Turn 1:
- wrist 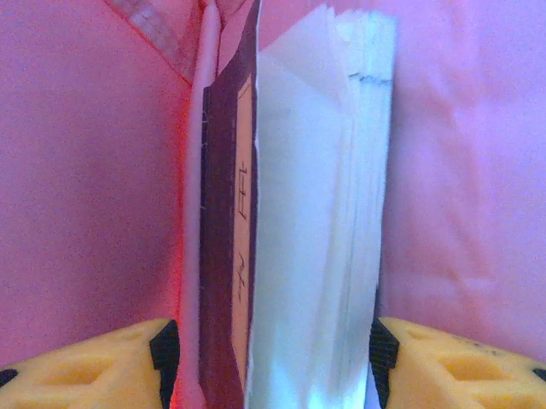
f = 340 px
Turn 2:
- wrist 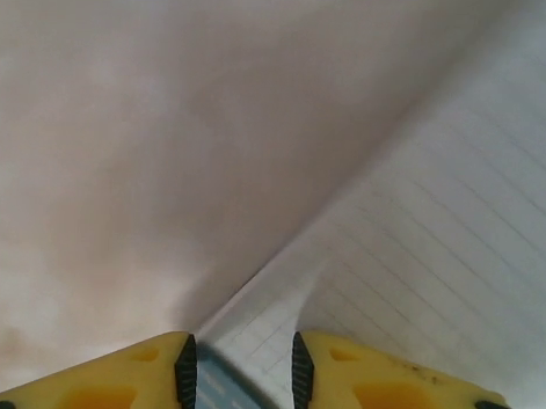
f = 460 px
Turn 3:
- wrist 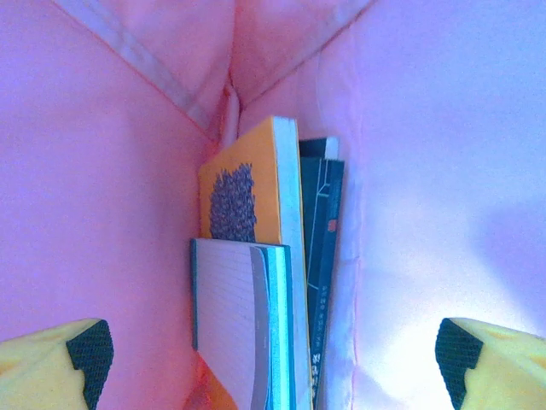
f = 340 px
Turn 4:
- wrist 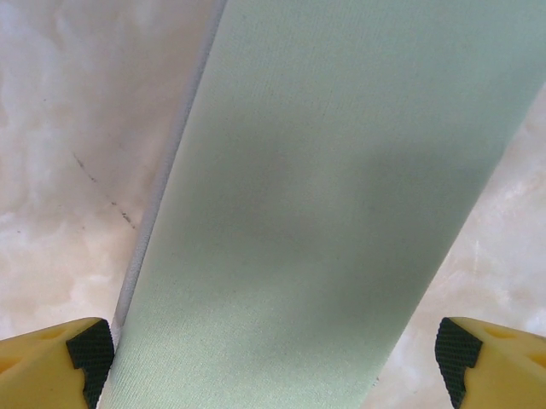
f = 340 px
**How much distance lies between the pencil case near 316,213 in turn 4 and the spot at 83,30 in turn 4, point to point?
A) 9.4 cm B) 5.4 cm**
A)

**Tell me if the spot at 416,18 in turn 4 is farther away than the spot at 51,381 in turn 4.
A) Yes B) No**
A)

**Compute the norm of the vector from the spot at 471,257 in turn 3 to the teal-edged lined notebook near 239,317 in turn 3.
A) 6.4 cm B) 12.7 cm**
B)

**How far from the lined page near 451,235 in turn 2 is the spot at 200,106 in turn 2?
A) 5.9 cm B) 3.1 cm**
A)

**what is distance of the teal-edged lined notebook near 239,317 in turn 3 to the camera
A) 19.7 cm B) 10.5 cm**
A)

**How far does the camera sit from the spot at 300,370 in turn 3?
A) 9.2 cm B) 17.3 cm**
B)

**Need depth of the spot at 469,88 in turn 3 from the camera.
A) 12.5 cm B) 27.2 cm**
A)

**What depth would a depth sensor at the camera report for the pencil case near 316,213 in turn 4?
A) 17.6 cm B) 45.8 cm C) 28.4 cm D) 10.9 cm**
D)

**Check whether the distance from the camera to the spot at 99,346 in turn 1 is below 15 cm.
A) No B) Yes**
B)

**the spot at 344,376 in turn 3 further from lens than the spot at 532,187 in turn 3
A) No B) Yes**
B)

